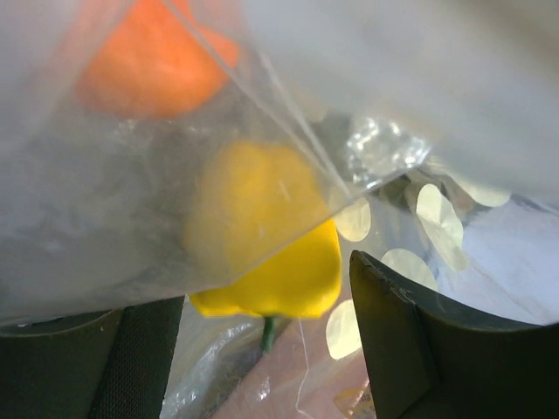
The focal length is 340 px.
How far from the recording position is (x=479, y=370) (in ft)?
0.169

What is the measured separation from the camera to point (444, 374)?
62 mm

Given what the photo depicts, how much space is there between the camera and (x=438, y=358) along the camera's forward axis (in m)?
0.064

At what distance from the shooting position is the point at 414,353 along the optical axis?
7.5 centimetres
